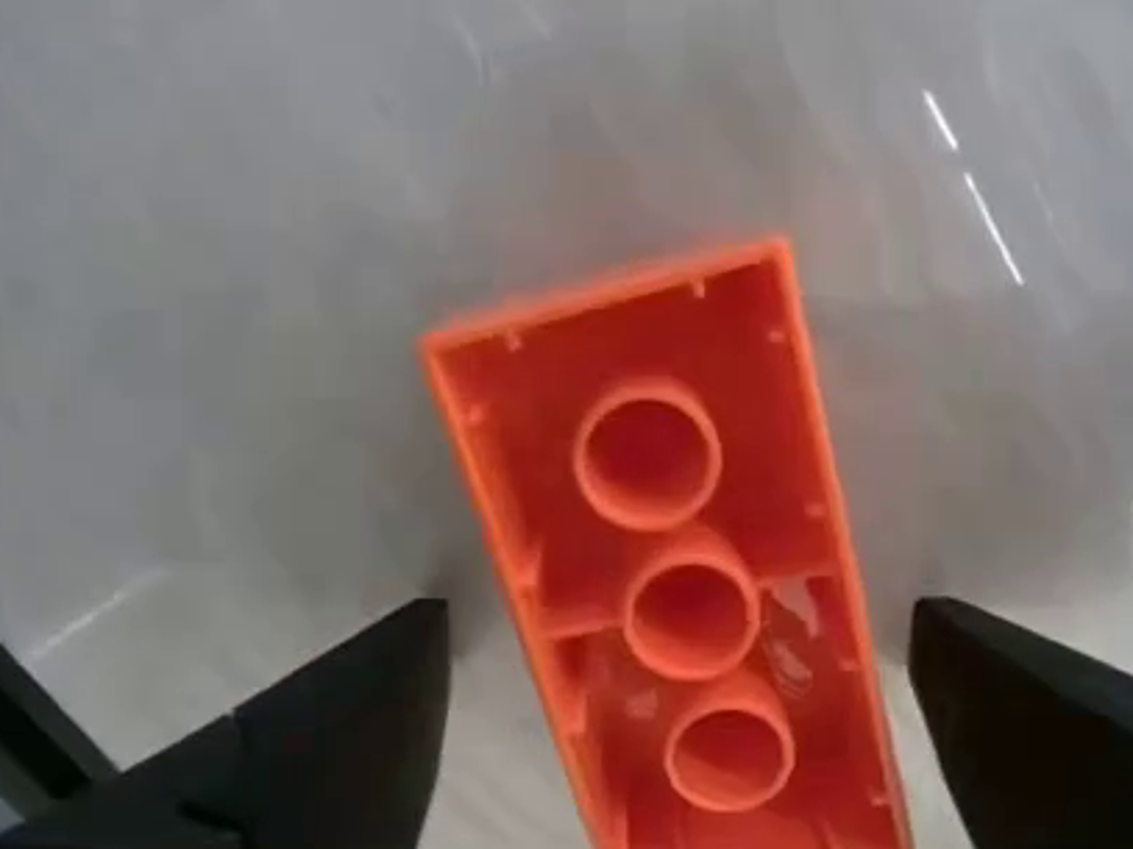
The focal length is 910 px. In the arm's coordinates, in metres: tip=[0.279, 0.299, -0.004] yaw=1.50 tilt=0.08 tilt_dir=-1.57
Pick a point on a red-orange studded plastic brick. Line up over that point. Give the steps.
Red-orange studded plastic brick: at (672, 577)
Going straight down, the gripper lands at: (707, 643)
Error right in the image ≈ -0.005 m
Error up in the image ≈ 0.013 m
Image right, in the arm's axes = (cos(yaw), sin(yaw)) = (cos(1.50), sin(1.50)) = (0.071, 0.997)
Image up, in the arm's axes = (-sin(yaw), cos(yaw)) = (-0.997, 0.071)
Move = error right × image right + error up × image up = -0.005 × (0.071, 0.997) + 0.013 × (-0.997, 0.071) = (-0.013, -0.004) m
Goal = tip + move = (0.279, 0.299) + (-0.013, -0.004) = (0.266, 0.295) m
Length of the move = √((-0.013)² + (-0.004)²) = 0.014 m
Lined up before moving (within 0.02 m)? 0.014 < 0.02, so yes
